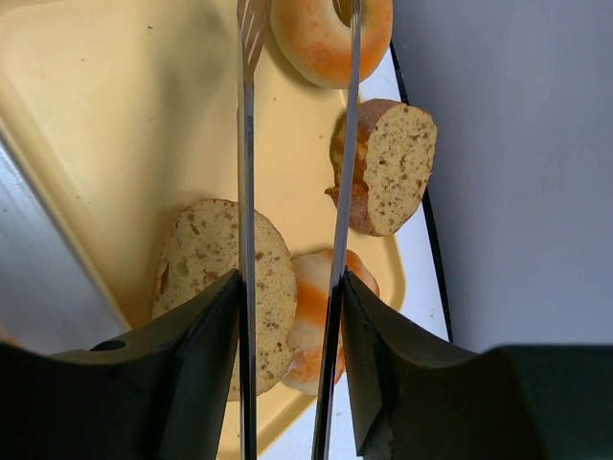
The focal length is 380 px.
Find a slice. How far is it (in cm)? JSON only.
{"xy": [397, 131], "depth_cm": 28.1}
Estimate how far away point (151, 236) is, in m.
0.21
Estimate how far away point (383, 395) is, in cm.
6.7
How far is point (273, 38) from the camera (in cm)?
24.7
